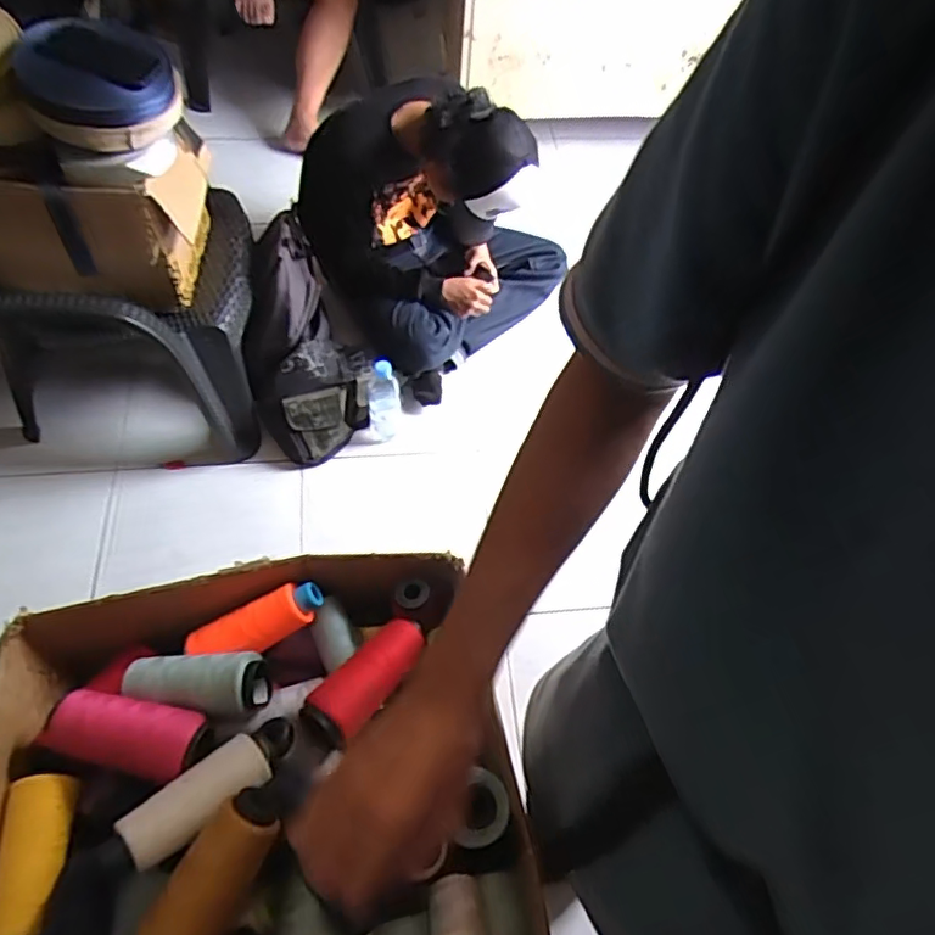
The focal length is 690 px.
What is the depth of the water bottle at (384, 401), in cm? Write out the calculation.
Edges: (381, 359), (386, 441)
Physical size ≈ 17.9 cm
Size in the image = √((386 - 381)² + (441 - 359)²) = 82 px
Depth = focal length × physical size / size in the image = 690 × 17.9 / 82 = 150.6 cm
